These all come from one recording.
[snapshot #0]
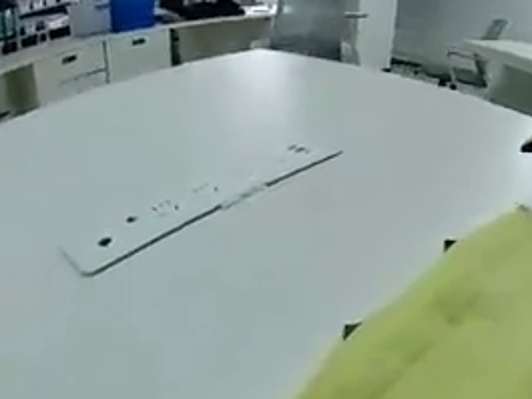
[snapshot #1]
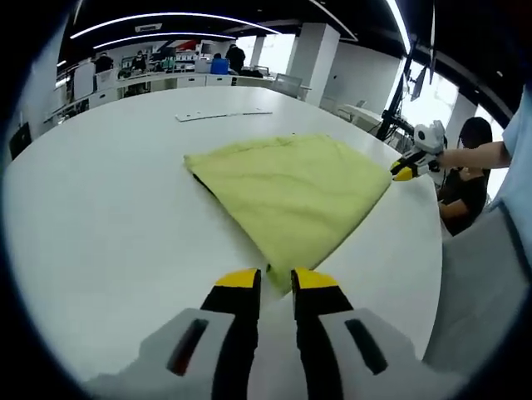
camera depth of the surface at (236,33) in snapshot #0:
2.77 m
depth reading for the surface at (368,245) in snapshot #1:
0.18 m
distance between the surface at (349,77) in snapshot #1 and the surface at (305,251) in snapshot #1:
5.45 m
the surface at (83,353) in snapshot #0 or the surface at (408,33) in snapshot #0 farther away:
The surface at (408,33) in snapshot #0
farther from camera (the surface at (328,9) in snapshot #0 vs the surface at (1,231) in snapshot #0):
The surface at (328,9) in snapshot #0
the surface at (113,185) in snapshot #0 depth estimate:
0.41 m
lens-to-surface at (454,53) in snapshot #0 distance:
2.70 m
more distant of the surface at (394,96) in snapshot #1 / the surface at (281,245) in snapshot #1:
The surface at (394,96) in snapshot #1
